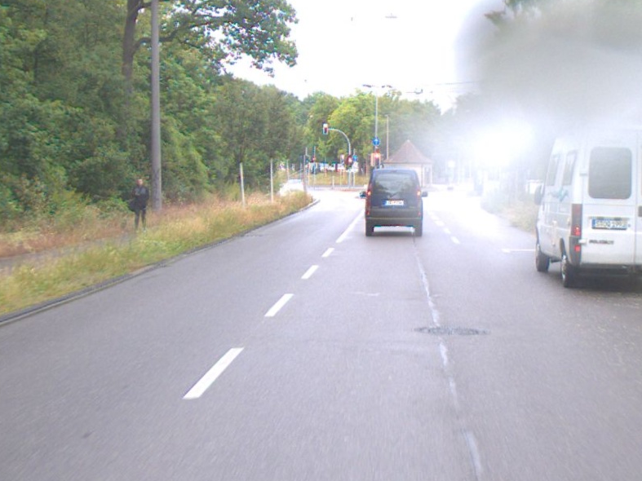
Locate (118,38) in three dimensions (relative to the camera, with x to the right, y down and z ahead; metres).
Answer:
(-9.54, -9.13, 63.08)

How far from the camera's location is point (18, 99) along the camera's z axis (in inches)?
1700

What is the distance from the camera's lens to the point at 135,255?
1024 inches

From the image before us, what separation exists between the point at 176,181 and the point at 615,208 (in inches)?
1781

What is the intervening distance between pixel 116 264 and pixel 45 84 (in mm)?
28117

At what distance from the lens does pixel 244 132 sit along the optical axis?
46.2 meters

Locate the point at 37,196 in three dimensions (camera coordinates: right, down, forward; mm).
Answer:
(-8723, -1304, 41428)

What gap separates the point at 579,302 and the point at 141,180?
39788mm

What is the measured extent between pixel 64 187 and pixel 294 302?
2668 centimetres

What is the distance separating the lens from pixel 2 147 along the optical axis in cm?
4016

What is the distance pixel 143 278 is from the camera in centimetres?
2252

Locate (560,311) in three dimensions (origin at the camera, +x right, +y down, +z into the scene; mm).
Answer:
(2967, 839, 16174)

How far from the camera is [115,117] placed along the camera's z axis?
56.1m

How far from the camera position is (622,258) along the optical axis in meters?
19.7

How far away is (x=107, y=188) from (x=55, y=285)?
1192 inches

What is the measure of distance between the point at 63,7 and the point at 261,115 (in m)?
9.90

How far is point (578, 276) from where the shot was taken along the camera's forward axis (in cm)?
2035

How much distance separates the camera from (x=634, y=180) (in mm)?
19521
